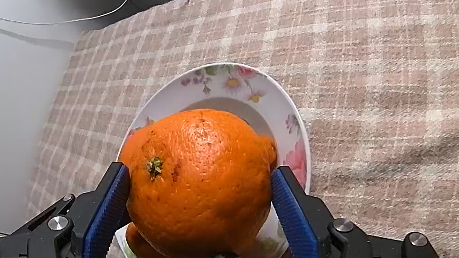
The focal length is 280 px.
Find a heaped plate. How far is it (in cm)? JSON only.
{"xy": [234, 87], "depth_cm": 20.9}
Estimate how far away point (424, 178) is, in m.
0.11
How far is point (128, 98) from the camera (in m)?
0.32
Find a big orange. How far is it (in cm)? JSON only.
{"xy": [199, 166], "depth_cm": 9.8}
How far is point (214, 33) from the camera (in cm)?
28.6
